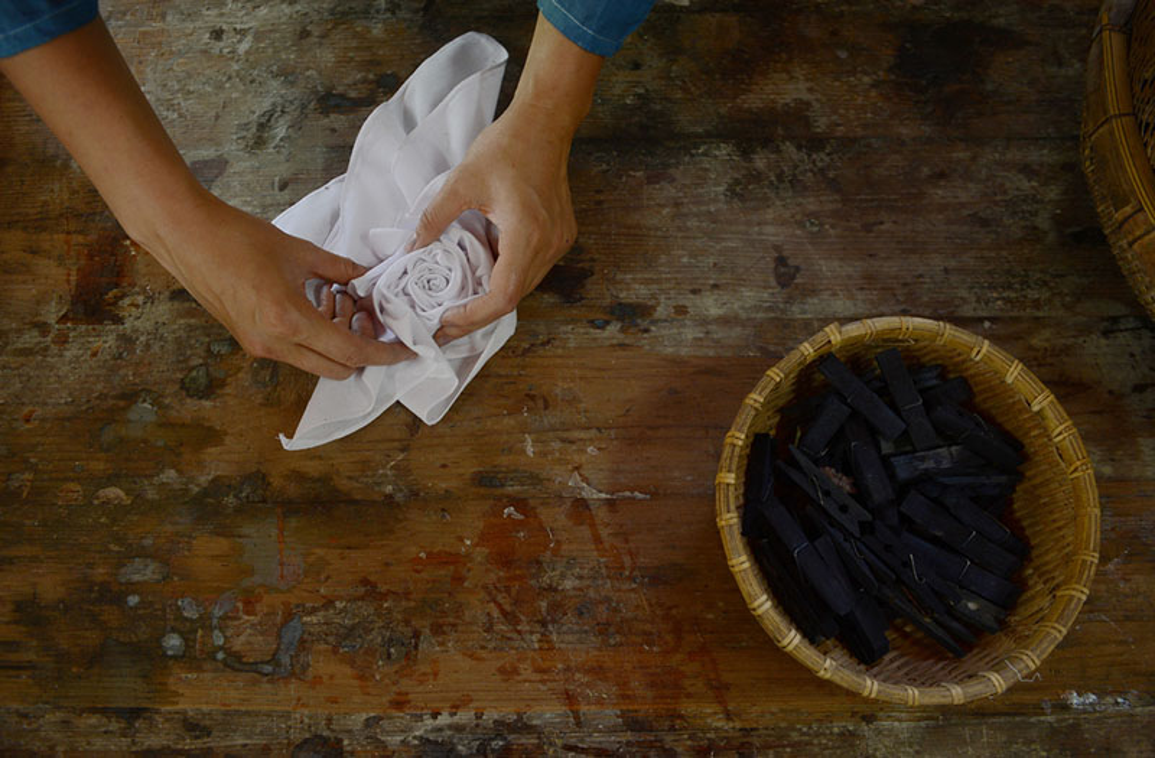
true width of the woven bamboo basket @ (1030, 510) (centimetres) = 24.0
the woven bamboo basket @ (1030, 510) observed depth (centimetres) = 59.1
